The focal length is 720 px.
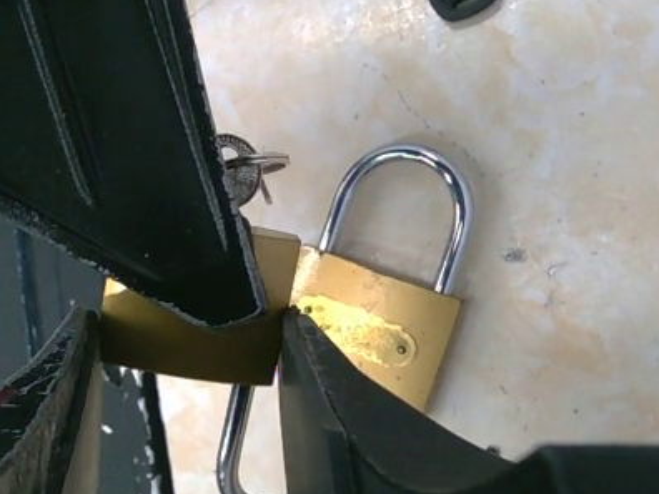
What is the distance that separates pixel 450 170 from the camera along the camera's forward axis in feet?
0.913

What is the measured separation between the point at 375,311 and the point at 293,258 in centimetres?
13.5

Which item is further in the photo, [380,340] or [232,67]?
[232,67]

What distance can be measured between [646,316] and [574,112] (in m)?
0.075

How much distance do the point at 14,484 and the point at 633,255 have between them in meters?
0.239

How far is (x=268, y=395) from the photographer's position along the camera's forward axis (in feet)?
1.012

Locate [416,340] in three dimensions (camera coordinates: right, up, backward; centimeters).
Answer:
(3.1, -3.4, -27.1)

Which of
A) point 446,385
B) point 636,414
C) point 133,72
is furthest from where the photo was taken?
point 446,385

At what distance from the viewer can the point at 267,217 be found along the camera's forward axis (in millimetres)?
313

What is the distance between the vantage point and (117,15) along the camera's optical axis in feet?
0.380

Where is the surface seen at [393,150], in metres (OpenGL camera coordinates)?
(0.024, 0.038, -0.286)

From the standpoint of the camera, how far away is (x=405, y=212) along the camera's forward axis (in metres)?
0.291

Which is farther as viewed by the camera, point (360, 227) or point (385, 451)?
point (360, 227)

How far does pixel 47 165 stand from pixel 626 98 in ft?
0.702

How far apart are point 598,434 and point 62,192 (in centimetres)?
21.1

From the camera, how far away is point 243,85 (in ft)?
1.055

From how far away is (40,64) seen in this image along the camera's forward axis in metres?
0.112

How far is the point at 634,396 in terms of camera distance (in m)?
0.260

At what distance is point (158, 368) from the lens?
0.458 feet

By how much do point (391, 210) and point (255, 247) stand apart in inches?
6.26

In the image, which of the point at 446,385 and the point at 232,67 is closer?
the point at 446,385

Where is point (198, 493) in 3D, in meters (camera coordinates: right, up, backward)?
(-0.059, -0.109, -0.318)

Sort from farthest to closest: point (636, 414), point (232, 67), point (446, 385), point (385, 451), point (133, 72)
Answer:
point (232, 67)
point (446, 385)
point (636, 414)
point (133, 72)
point (385, 451)
